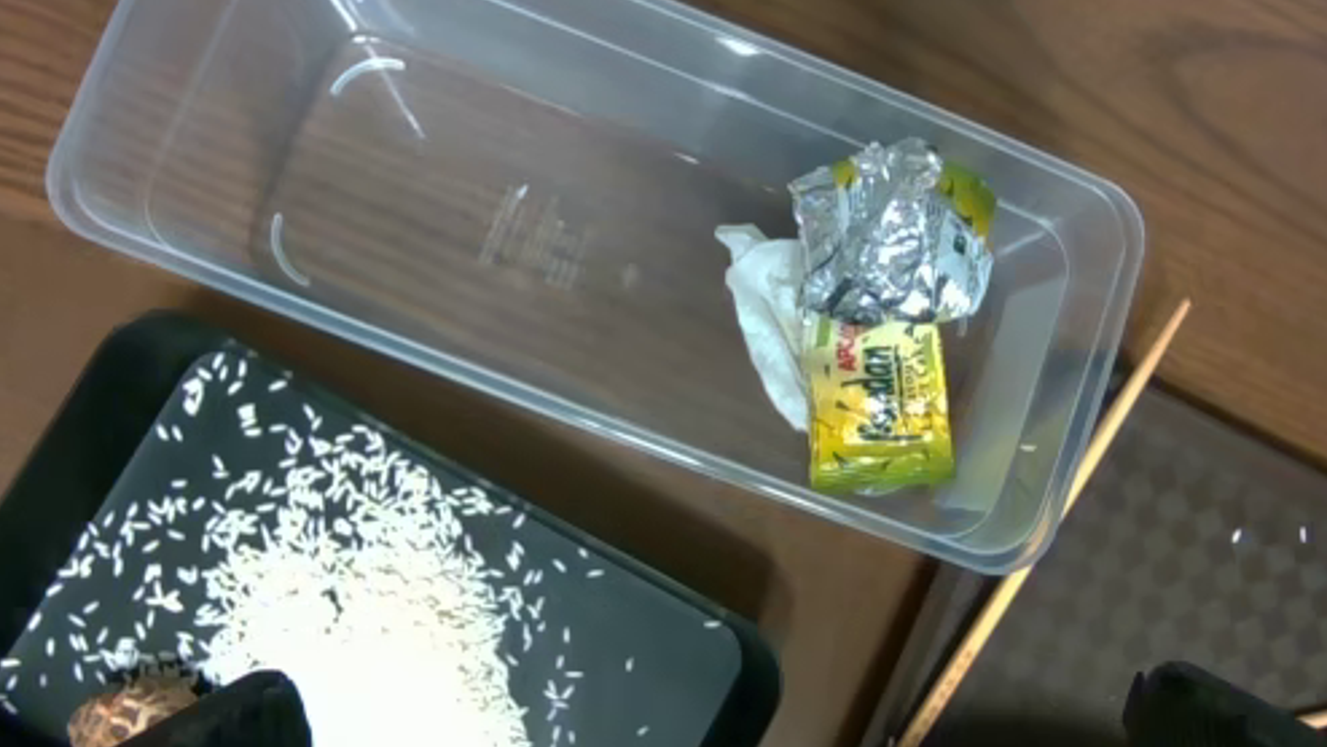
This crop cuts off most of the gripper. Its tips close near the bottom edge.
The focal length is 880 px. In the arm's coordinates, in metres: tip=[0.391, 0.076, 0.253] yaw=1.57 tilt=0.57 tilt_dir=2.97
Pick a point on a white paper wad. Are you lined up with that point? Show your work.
White paper wad: pixel (769, 323)
Going straight down, the gripper lands at: (647, 558)
Offset right in the image ≈ 0.045 m
Offset up in the image ≈ 0.091 m
Image right, in the arm's axes = (cos(yaw), sin(yaw)) = (cos(1.57), sin(1.57)) = (0.001, 1.000)
Image up, in the arm's axes = (-sin(yaw), cos(yaw)) = (-1.000, 0.001)
Move = offset right × image right + offset up × image up = 0.045 × (0.001, 1.000) + 0.091 × (-1.000, 0.001) = (-0.091, 0.045) m
Target = tip + move = (0.391, 0.076) + (-0.091, 0.045) = (0.300, 0.121) m
Distance to move = √((-0.091)² + 0.045²) = 0.102 m
Lined up (within 0.02 m)? 0.102 ≥ 0.02, so no
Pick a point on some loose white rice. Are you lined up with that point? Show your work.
Loose white rice: pixel (366, 646)
Going straight down, the gripper lands at: (647, 558)
Offset right in the image ≈ -0.107 m
Offset up in the image ≈ -0.035 m
Image right, in the arm's axes = (cos(yaw), sin(yaw)) = (cos(1.57), sin(1.57)) = (0.001, 1.000)
Image up, in the arm's axes = (-sin(yaw), cos(yaw)) = (-1.000, 0.001)
Move = offset right × image right + offset up × image up = -0.107 × (0.001, 1.000) + (-0.035) × (-1.000, 0.001) = (0.035, -0.107) m
Target = tip + move = (0.391, 0.076) + (0.035, -0.107) = (0.426, -0.031) m
Distance to move = √(0.035² + (-0.107)²) = 0.113 m
Lined up (within 0.02 m)? 0.113 ≥ 0.02, so no
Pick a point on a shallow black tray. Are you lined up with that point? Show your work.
Shallow black tray: pixel (659, 673)
Going straight down, the gripper lands at: (647, 558)
Offset right in the image ≈ 0.006 m
Offset up in the image ≈ -0.046 m
Image right, in the arm's axes = (cos(yaw), sin(yaw)) = (cos(1.57), sin(1.57)) = (0.001, 1.000)
Image up, in the arm's axes = (-sin(yaw), cos(yaw)) = (-1.000, 0.001)
Move = offset right × image right + offset up × image up = 0.006 × (0.001, 1.000) + (-0.046) × (-1.000, 0.001) = (0.046, 0.006) m
Target = tip + move = (0.391, 0.076) + (0.046, 0.006) = (0.437, 0.082) m
Distance to move = √(0.046² + 0.006²) = 0.046 m
Lined up (within 0.02 m)? 0.046 ≥ 0.02, so no
